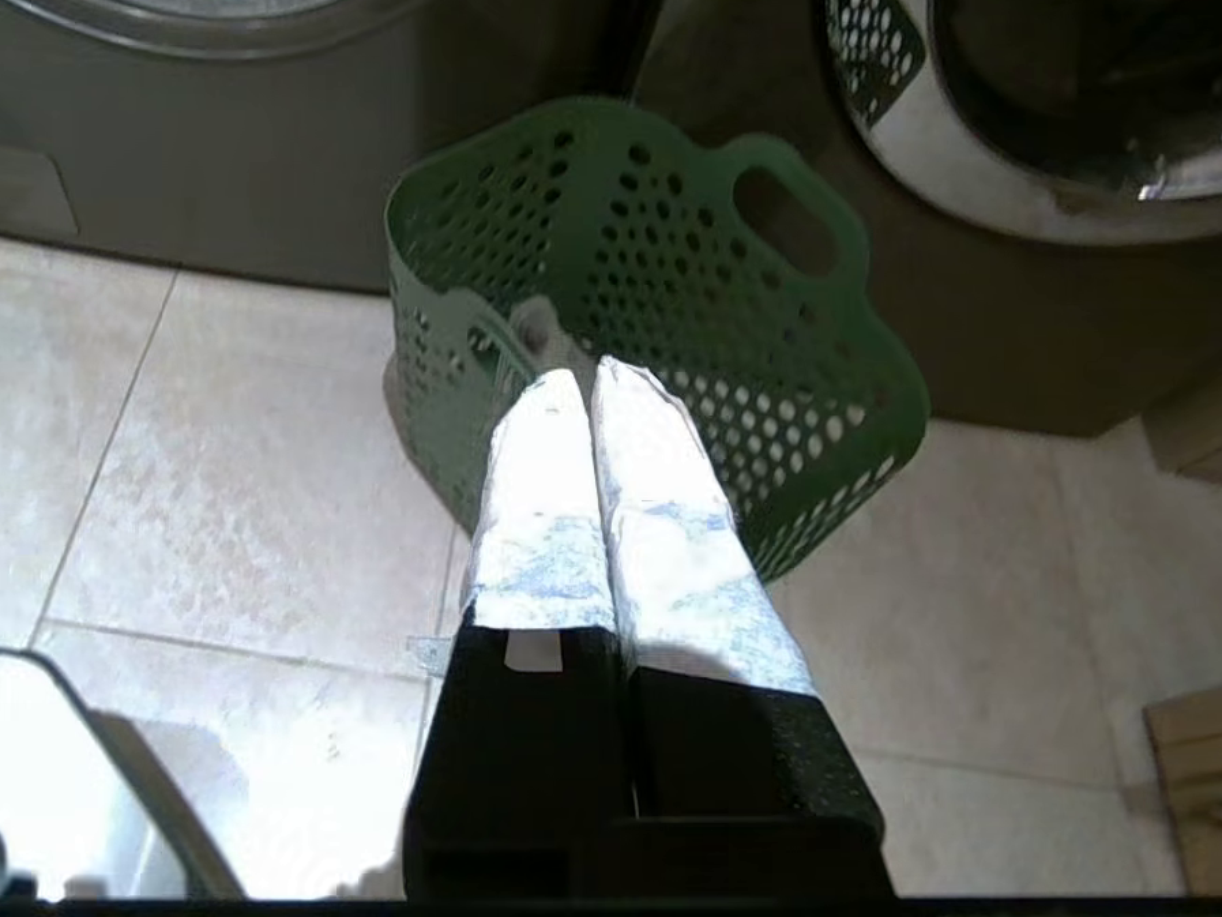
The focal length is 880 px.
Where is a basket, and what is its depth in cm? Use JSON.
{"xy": [685, 224], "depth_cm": 73.8}
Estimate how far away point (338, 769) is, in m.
0.72
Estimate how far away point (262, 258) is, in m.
0.91
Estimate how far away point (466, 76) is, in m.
0.71
